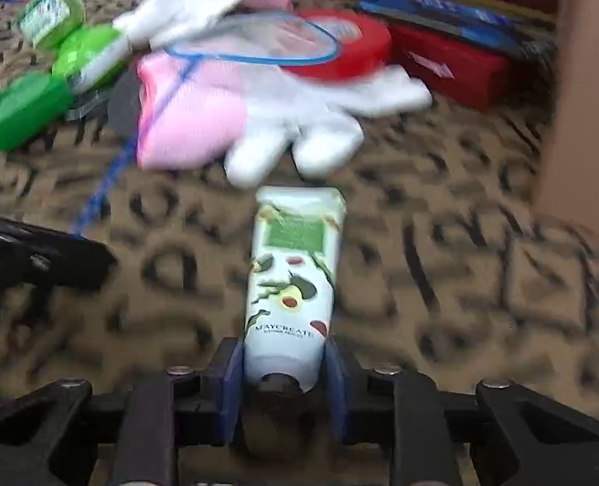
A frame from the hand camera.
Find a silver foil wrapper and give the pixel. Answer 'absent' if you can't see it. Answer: absent
Find the depth of the tube. (in cm) Leave out the unit. Answer 'absent' if you can't see it. Answer: 15.3
How much is the distance from the point at (109, 111) to the red tape near (346, 37)? (in cm) Leave out the unit. Answer 'absent' if you can't see it. Answer: 14.9
